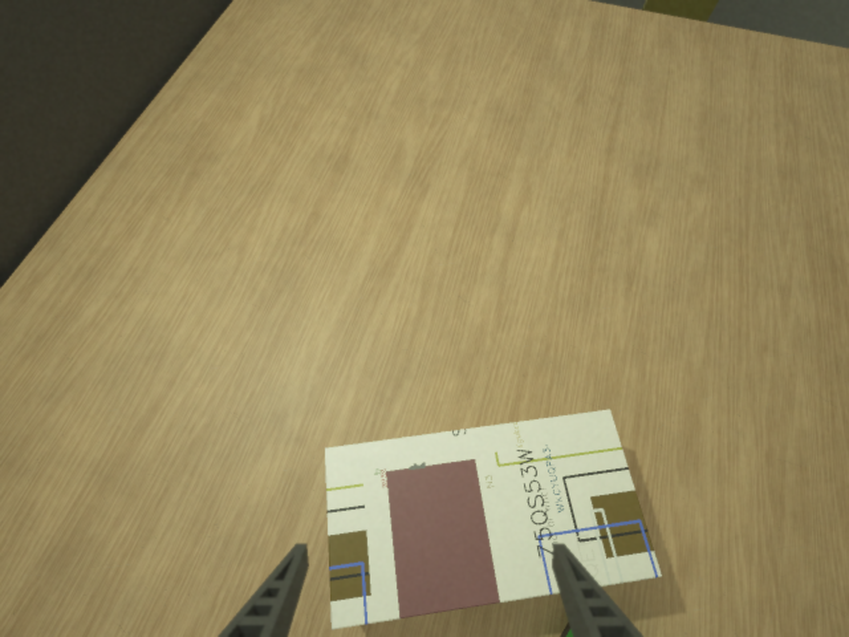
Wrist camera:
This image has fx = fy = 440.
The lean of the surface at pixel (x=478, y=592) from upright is 90 deg.
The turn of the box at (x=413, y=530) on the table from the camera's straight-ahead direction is 82 deg.
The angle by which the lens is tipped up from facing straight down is 24 deg.
